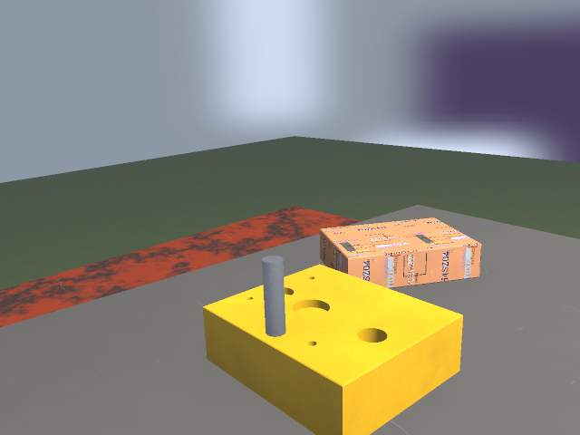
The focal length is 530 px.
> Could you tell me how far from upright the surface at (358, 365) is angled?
90 deg
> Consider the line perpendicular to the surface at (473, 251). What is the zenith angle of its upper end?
90 deg
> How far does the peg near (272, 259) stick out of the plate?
1.7 inches
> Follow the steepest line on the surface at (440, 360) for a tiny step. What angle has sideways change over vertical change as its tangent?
0 deg
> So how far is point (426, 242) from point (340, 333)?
7.6 inches
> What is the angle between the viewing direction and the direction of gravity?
74 deg
